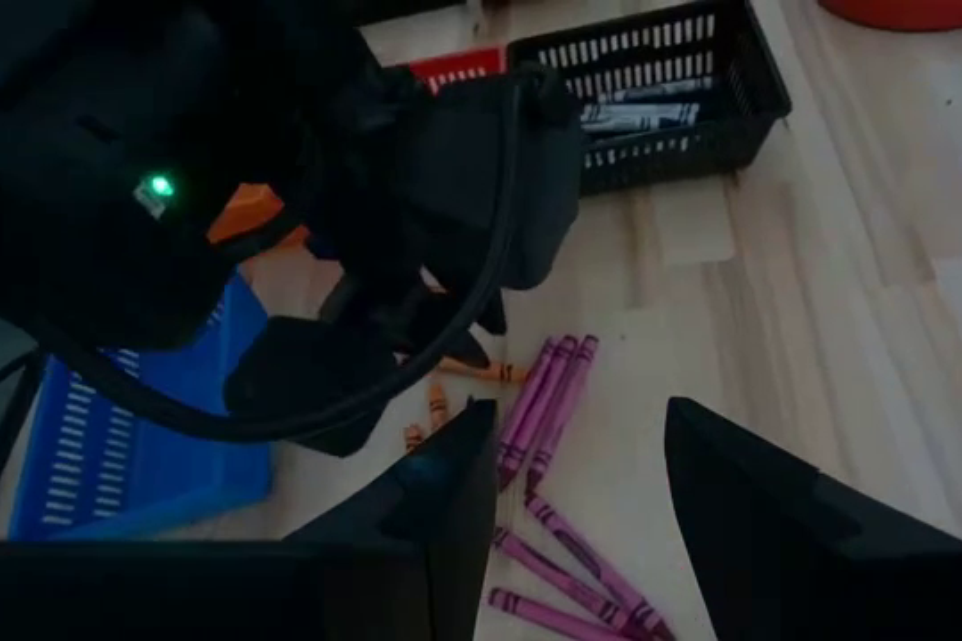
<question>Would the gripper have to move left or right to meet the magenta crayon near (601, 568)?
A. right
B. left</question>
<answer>A. right</answer>
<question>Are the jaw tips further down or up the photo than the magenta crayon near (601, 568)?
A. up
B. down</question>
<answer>A. up</answer>
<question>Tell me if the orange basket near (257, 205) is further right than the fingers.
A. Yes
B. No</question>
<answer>B. No</answer>
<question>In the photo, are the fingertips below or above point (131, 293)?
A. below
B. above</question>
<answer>A. below</answer>
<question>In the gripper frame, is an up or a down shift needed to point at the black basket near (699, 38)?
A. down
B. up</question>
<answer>B. up</answer>
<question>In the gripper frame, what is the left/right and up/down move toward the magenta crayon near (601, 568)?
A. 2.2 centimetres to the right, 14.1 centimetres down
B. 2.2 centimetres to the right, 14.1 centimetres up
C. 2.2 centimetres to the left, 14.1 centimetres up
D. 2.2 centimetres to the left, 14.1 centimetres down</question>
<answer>A. 2.2 centimetres to the right, 14.1 centimetres down</answer>
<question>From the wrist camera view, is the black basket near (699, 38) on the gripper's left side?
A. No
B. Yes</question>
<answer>A. No</answer>
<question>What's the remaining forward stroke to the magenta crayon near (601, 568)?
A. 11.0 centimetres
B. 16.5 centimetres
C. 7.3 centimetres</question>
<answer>A. 11.0 centimetres</answer>
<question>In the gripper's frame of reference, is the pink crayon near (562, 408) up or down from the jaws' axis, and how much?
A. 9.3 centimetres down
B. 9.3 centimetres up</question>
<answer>A. 9.3 centimetres down</answer>
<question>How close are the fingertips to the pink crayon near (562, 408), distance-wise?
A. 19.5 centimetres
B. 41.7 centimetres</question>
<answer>A. 19.5 centimetres</answer>
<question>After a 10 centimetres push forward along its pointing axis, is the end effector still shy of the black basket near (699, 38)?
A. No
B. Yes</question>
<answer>B. Yes</answer>
